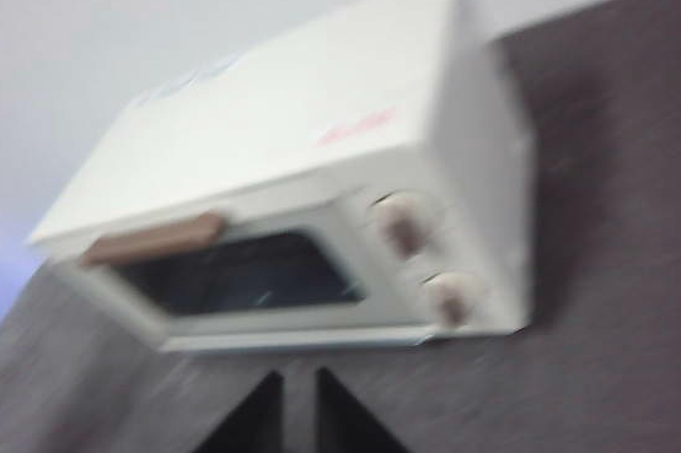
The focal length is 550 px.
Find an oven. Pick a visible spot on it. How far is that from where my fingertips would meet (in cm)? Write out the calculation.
Where the fingertips would meet: pixel (301, 387), depth ≈ 12.3 cm
Oven: pixel (300, 122), depth ≈ 34.6 cm
Ahead = object depth - fingertip depth = 34.6 - 12.3 = 22.3 cm
Right of the fingertips ≈ 0.1 cm
Down from the fingertips ≈ -11.3 cm
Straight-line distance = √(ahead² + right² + down²) = √(22.3² + 0.1² + (-11.3)²) = 25.0 cm
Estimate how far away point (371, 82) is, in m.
0.333
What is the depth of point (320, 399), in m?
0.111
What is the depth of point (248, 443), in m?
0.088
